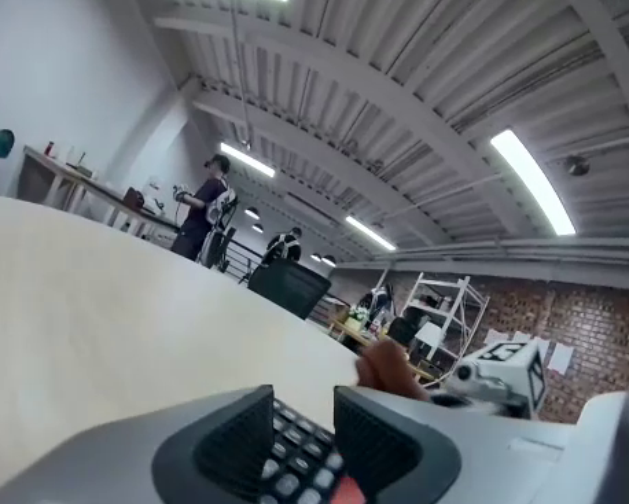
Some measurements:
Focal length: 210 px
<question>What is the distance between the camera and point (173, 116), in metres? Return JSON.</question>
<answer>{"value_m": 2.847}</answer>
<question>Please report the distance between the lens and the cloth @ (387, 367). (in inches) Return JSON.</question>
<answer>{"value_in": 4.4}</answer>
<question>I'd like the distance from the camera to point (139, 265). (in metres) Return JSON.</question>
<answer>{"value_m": 0.299}</answer>
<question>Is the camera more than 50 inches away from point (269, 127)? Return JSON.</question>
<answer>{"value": true}</answer>
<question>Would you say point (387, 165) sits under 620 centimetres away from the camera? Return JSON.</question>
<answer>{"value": true}</answer>
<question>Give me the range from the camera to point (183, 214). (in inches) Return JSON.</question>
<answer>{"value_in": 165.2}</answer>
